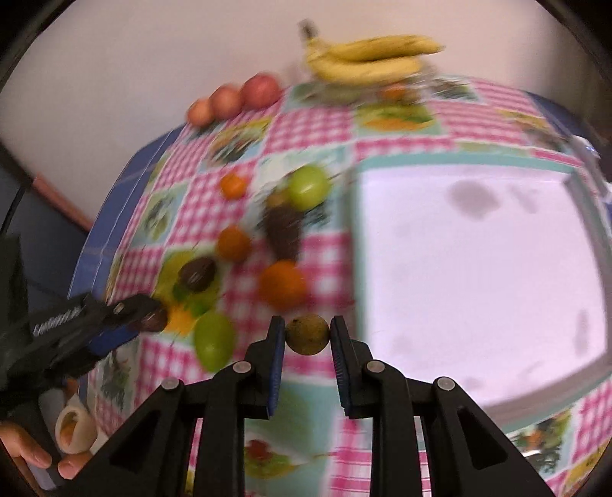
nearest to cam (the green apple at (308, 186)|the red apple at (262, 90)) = the green apple
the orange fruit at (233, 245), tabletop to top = 2.7 cm
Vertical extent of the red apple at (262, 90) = 5.5 cm
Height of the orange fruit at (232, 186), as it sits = 2.6 cm
